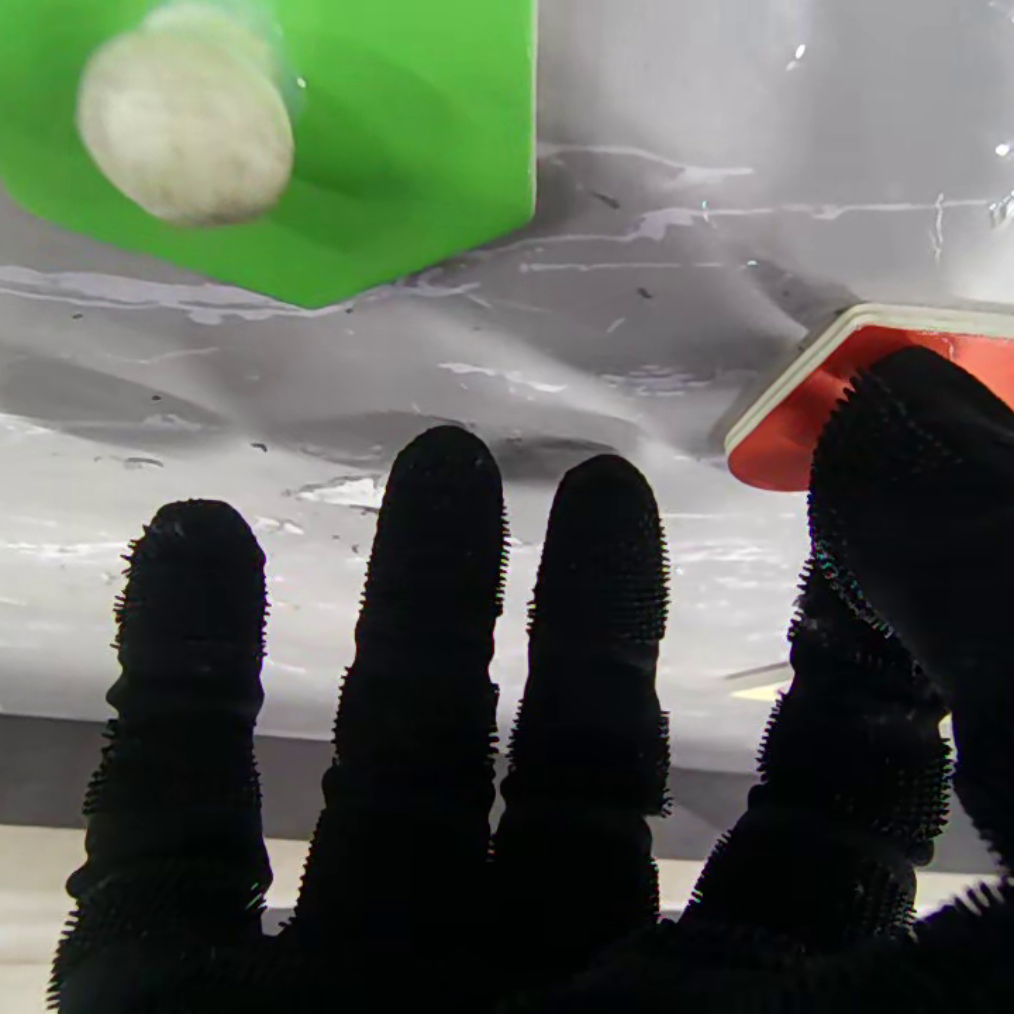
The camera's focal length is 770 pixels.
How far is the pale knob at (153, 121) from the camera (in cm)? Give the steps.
True size: about 1.3 cm
Edges: (81, 136), (282, 96)
Size in the image = sqrt((282 - 81)^2 + (136 - 96)^2) = 205 px
Depth = focal length * true size / size in the image = 770 * 1.3 / 205 = 4.9 cm
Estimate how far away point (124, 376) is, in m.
0.098
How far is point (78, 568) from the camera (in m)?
0.173
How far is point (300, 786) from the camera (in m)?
0.480
